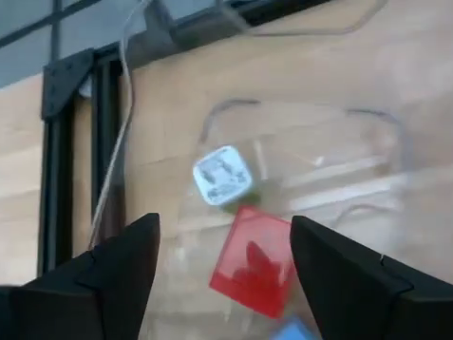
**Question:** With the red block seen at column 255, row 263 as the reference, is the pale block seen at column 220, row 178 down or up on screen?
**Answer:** Up

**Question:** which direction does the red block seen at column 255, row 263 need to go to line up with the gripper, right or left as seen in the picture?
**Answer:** Left

